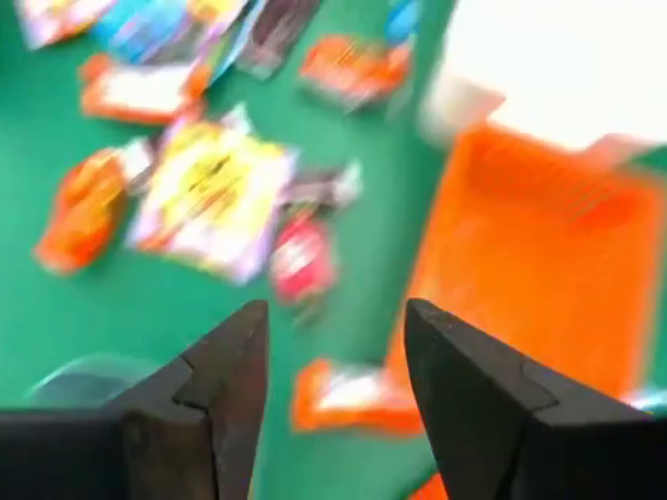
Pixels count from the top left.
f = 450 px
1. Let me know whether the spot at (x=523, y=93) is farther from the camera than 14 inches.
no
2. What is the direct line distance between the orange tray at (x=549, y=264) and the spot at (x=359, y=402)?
6.1 inches
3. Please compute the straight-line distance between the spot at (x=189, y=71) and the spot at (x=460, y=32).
6.5 inches
